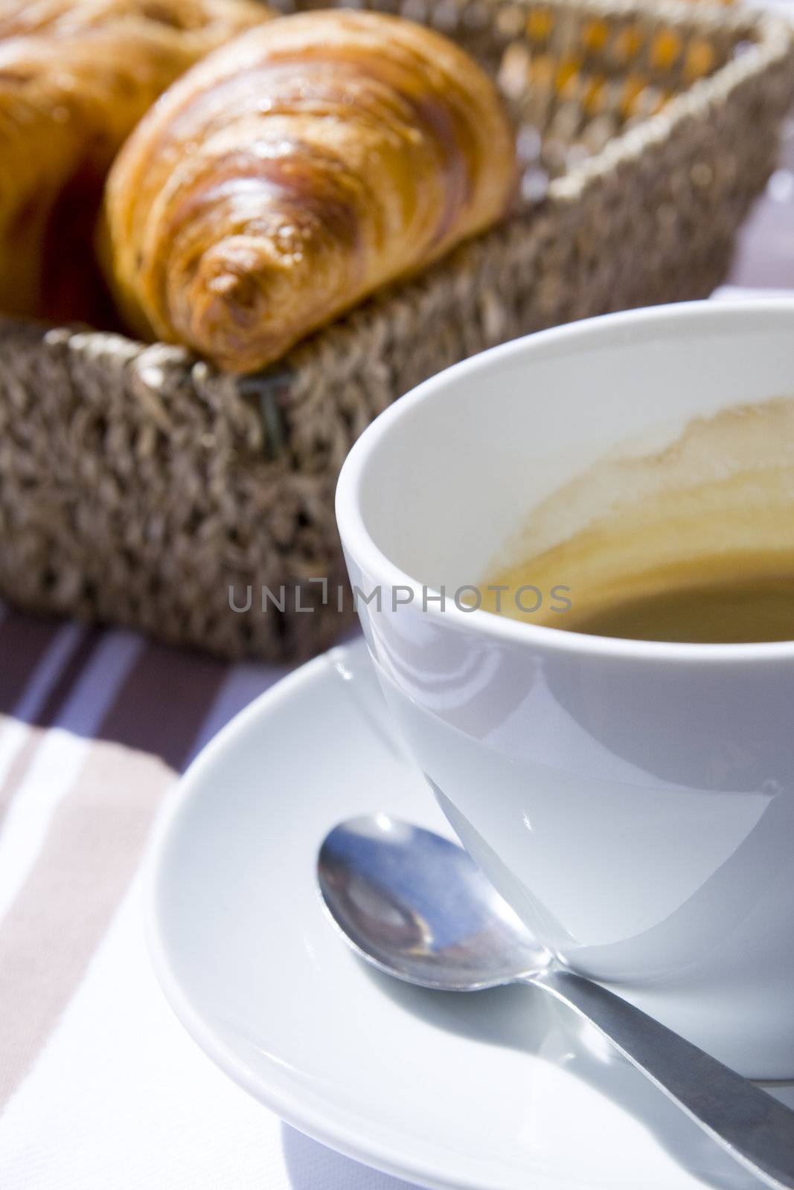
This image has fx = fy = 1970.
Question: Tell me how far it is between the golden brown croissant @ (301, 182) and pixel (318, 821). Answer in a sentence.
Answer: That's roughly 148 millimeters.

Question: For my depth test, please say which of pixel (632, 218) and the golden brown croissant @ (301, 182) is the farther object. Answer in a sentence.
Answer: Pixel (632, 218) is more distant.

Question: By how much does the camera's distance to pixel (312, 573) exceed its distance to pixel (593, 510)? Tell me briefly.
Answer: 70 millimeters more distance.

Question: Depth reading at pixel (318, 821)? Tell me briefly.
Answer: Around 356 millimeters.

